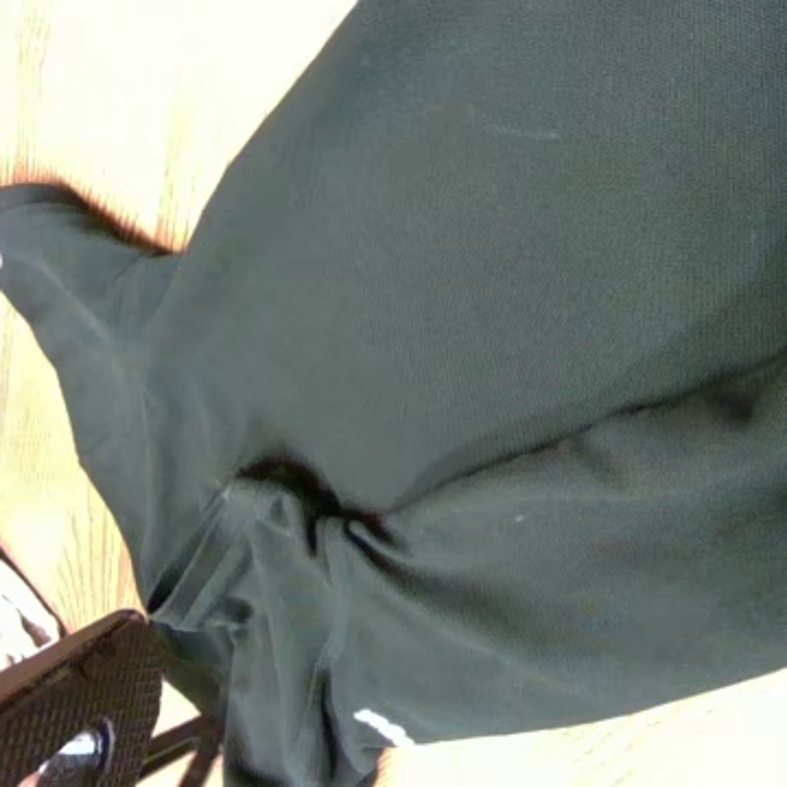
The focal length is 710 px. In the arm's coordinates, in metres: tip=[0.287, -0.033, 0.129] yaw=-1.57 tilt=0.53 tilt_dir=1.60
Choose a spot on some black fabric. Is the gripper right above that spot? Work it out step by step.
Black fabric: at (663, 320)
Where the gripper would land: (736, 335)
Error right in the picture ≈ -0.022 m
Error up in the picture ≈ 0.000 m
Picture right, in the arm's axes = (cos(yaw), sin(yaw)) = (cos(-1.57), sin(-1.57)) = (0.001, -1.000)
Picture up, in the arm's axes = (-sin(yaw), cos(yaw)) = (1.000, 0.001)
Move = error right × picture right + error up × picture up = -0.022 × (0.001, -1.000) + 0.000 × (1.000, 0.001) = (0.000, 0.022) m
Target = tip + move = (0.287, -0.033) + (0.000, 0.022) = (0.287, -0.011) m
Length of the move = √(0.000² + 0.022²) = 0.022 m
Lined up (within 0.02 m)? 0.022 ≥ 0.02, so no
